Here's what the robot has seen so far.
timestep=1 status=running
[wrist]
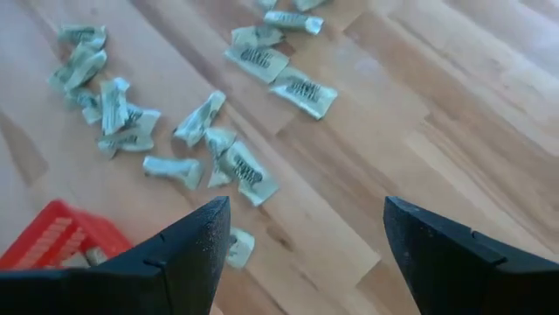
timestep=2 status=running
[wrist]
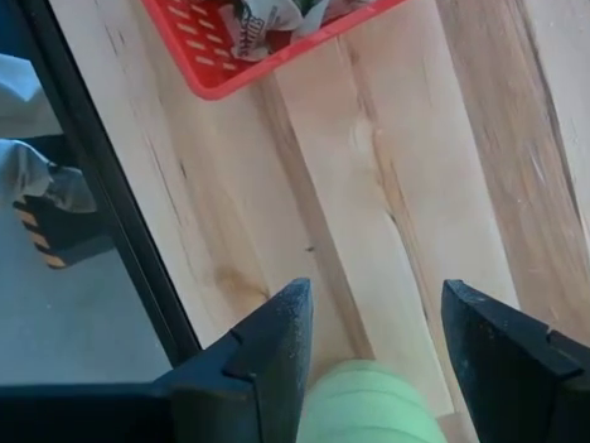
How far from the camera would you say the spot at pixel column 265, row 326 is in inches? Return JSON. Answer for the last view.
{"answer_in": 3.1}
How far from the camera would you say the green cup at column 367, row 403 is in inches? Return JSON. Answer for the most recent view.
{"answer_in": 7.1}
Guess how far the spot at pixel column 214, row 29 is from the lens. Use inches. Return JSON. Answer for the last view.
{"answer_in": 7.9}
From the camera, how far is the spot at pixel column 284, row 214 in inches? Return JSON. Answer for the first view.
{"answer_in": 10.1}
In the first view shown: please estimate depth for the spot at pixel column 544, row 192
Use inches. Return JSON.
{"answer_in": 9.1}
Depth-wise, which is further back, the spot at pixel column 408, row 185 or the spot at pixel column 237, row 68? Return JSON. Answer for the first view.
{"answer": "spot at pixel column 237, row 68"}
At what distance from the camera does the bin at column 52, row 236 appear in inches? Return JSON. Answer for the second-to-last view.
{"answer_in": 9.4}
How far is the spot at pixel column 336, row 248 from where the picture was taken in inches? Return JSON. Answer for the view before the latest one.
{"answer_in": 9.6}
